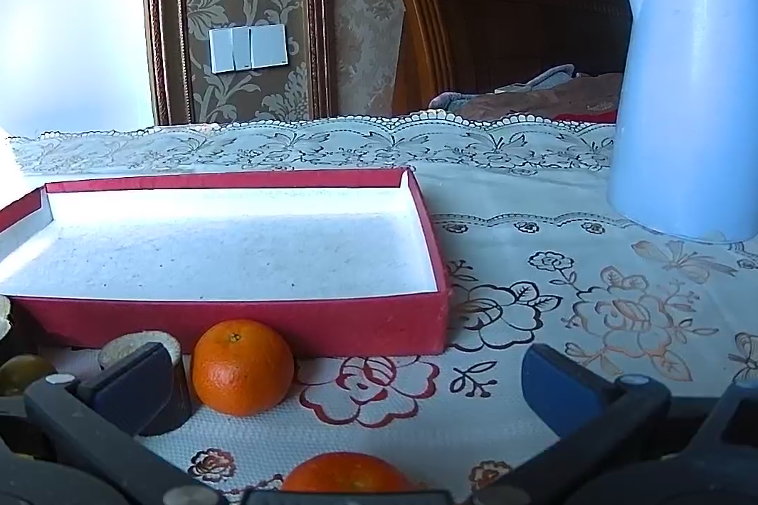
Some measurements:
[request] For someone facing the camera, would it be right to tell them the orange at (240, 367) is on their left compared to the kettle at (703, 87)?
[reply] no
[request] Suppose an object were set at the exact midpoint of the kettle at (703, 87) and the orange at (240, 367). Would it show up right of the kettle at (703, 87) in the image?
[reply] no
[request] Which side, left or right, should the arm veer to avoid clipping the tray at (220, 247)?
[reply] right
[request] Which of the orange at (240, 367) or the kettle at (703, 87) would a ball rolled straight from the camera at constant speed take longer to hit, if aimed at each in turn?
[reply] the kettle
